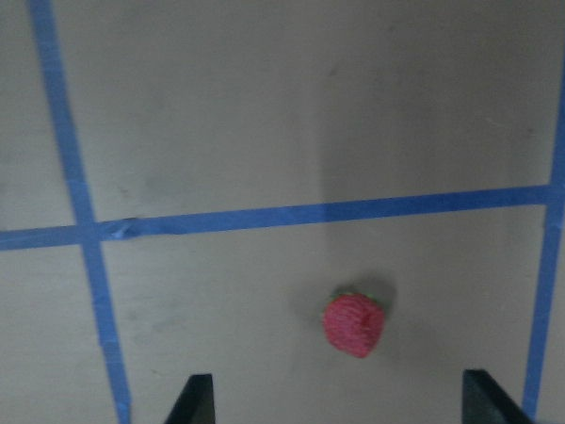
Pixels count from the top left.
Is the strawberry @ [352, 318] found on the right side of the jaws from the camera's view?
Yes
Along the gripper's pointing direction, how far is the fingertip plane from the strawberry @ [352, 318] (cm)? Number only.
5.1
